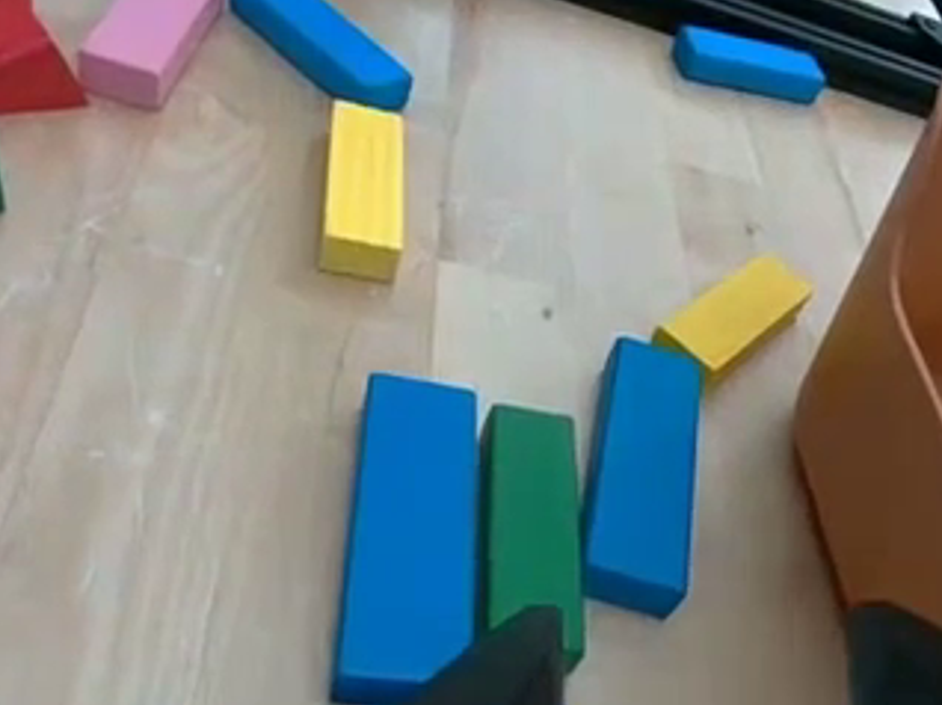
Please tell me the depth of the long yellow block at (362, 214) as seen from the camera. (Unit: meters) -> ~0.296 meters
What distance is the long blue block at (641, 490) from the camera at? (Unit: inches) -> ~10.6 inches
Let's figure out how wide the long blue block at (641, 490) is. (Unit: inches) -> ~1.2 inches
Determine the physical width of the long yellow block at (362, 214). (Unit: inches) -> ~0.9 inches
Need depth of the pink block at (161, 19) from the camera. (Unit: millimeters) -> ~320 millimeters
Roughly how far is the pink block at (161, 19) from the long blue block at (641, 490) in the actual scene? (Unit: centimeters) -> ~23.0 centimeters
